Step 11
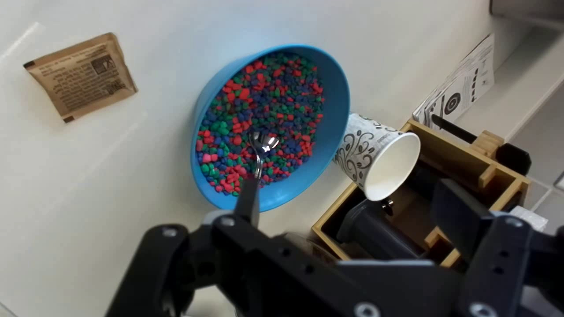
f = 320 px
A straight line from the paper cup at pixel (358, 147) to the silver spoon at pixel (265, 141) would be 4 inches long.
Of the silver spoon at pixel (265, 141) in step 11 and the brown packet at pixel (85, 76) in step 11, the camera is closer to the brown packet.
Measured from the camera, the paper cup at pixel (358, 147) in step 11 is 14 inches away.
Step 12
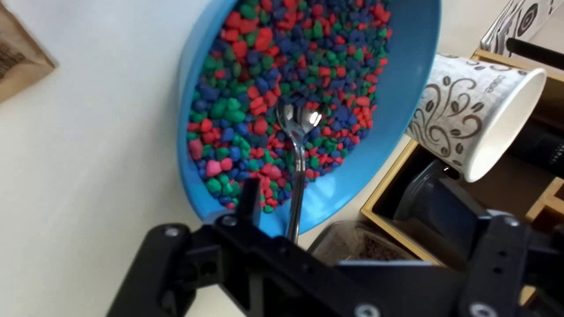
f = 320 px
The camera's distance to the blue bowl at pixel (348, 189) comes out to 9 inches.
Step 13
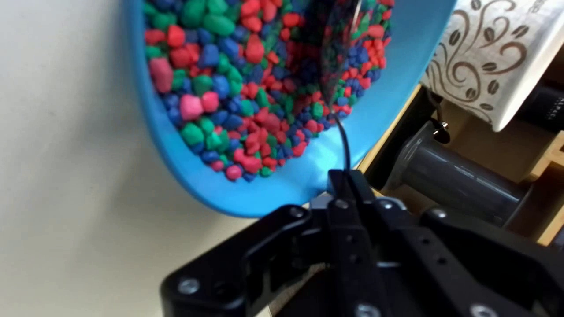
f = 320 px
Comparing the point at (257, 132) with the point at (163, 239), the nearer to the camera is the point at (257, 132).
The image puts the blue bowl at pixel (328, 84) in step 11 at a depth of 13 inches.
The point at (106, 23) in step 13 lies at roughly 5 inches from the camera.
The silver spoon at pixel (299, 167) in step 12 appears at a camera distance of 8 inches.
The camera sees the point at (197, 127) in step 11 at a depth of 10 inches.
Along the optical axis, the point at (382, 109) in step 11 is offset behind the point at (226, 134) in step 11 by 8 inches.
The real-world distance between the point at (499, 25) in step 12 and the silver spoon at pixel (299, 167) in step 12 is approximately 15 inches.
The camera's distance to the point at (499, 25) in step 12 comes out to 16 inches.
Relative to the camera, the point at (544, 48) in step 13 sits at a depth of 6 inches.
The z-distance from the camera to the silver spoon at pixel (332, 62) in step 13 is 6 inches.
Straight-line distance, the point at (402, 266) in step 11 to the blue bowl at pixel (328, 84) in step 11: 10 inches.
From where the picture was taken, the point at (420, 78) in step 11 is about 20 inches away.
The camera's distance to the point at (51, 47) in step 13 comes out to 4 inches.
